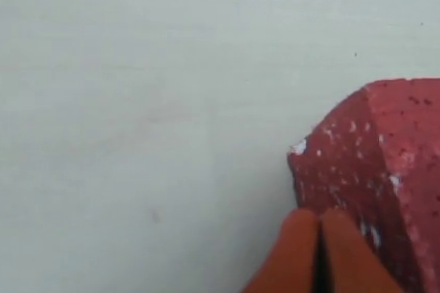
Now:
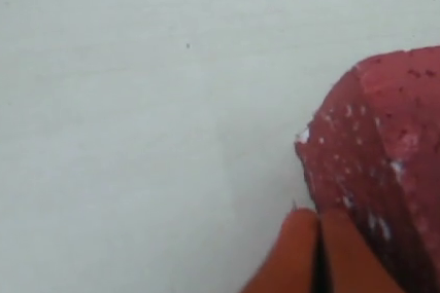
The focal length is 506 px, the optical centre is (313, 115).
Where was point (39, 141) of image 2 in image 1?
[262, 111]
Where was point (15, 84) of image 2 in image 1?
[244, 67]
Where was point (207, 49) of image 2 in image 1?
[365, 59]
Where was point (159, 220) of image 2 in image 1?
hidden
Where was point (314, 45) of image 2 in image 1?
[436, 66]
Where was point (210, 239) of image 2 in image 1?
hidden
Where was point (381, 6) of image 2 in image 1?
out of view
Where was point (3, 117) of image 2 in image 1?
[238, 90]
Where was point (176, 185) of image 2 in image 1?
hidden
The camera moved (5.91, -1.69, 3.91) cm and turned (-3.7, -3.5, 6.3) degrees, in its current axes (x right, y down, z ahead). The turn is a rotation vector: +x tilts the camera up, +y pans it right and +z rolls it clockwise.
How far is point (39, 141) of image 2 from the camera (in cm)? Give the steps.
Same point in image 1: (262, 111)
Lens distortion: small
Without the rotation = (262, 111) rotated by (3.7, 3.5, -6.3) degrees = (291, 82)
Shift in x = 291 - 39 = 252 px
Pixels from centre = 291 - 313 = -22 px
Depth = (focal length * move right - pixels from centre * move ahead) / shift = (506 * 5.91 - (-22) * 3.91) / 252 = (2990.46 - (-86.02)) / 252 = 3076.48 / 252 = 12.2 cm
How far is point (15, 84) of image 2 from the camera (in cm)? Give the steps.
Same point in image 1: (244, 67)
Lens distortion: small
Without the rotation = (244, 67) rotated by (3.7, 3.5, -6.3) degrees = (268, 40)
Shift in x = 268 - 15 = 253 px
Pixels from centre = 268 - 313 = -45 px
Depth = (focal length * move right - pixels from centre * move ahead) / shift = (506 * 5.91 - (-45) * 3.91) / 253 = (2990.46 - (-175.95)) / 253 = 3166.41 / 253 = 12.5 cm
